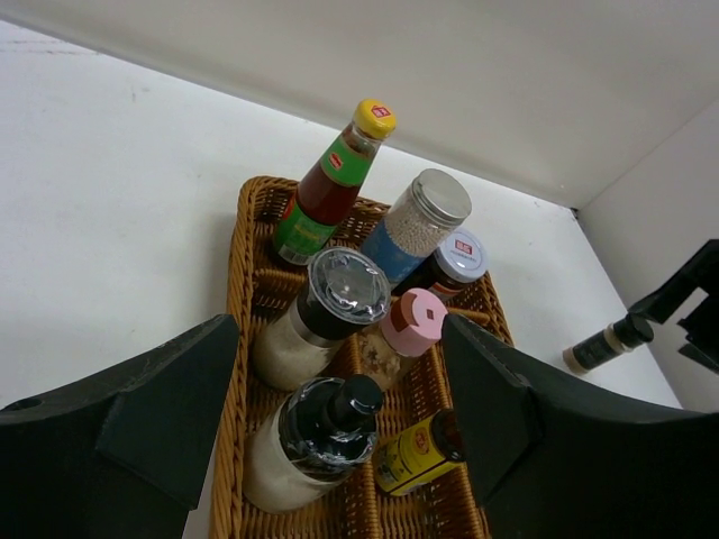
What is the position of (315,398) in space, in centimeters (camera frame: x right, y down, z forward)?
(-2.1, 7.2, 25.7)

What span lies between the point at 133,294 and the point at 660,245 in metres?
0.848

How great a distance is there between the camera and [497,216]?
732 mm

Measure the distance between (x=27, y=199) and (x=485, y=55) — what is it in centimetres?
59.1

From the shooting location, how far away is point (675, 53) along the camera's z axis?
65.4 cm

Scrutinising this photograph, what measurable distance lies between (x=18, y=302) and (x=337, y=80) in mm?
487

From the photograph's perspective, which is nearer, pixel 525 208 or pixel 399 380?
pixel 399 380

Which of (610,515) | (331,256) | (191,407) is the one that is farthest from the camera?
(331,256)

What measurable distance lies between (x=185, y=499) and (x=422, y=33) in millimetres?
630

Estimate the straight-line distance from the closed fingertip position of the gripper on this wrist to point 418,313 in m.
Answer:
0.205

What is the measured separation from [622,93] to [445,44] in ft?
1.075

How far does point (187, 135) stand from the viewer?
511mm

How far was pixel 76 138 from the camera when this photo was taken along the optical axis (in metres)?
0.438

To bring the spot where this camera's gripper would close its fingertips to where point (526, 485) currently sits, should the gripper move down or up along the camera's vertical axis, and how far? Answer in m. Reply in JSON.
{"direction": "down", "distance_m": 0.021}

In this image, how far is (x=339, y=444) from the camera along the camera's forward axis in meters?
0.248

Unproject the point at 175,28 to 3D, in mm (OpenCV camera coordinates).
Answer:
(-223, -313, 549)

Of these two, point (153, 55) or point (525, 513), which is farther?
point (153, 55)

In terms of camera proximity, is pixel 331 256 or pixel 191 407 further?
pixel 331 256

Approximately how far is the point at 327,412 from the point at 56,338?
0.736 ft

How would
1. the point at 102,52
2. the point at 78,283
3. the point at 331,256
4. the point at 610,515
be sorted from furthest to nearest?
the point at 102,52 → the point at 78,283 → the point at 331,256 → the point at 610,515

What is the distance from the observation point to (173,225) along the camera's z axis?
1.413 feet

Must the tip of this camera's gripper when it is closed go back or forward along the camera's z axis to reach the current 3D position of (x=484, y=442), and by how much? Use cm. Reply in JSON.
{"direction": "back", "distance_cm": 4.8}

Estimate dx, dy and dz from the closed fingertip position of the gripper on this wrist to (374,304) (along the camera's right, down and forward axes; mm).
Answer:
(20, 3, 148)

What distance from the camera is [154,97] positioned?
52.4cm

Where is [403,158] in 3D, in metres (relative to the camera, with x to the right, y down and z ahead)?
(0.084, -0.187, 0.701)

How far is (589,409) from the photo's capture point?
6.7 centimetres

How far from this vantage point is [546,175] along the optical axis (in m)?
0.841
